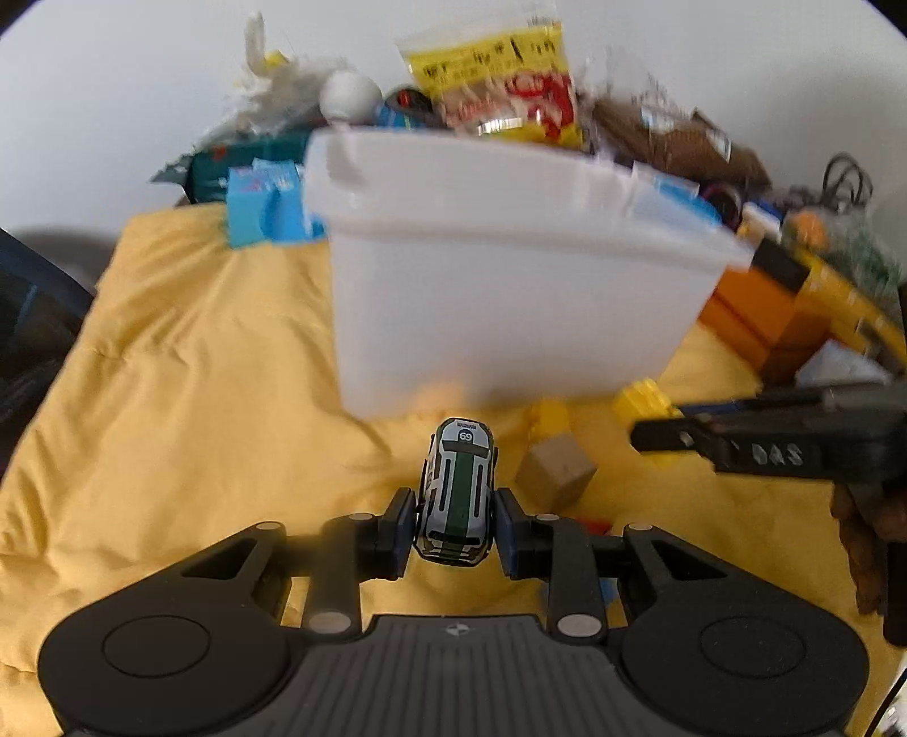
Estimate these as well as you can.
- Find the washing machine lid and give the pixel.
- No washing machine lid in view, so I can't say.
- Estimate the camera's range to the white ball.
- 46 cm
- Point to a white plastic bin, then give the depth in cm.
- <509, 295>, 19 cm
- the depth at the blue carton?
- 35 cm
